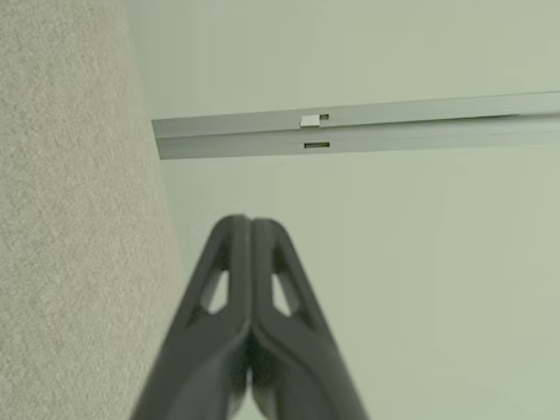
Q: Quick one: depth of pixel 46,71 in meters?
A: 0.263
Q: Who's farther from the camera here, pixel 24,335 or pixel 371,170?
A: pixel 371,170
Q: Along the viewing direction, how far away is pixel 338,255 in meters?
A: 0.914
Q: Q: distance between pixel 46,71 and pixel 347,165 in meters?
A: 0.591
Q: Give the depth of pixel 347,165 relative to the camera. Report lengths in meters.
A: 0.821
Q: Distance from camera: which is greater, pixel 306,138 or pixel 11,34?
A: pixel 306,138
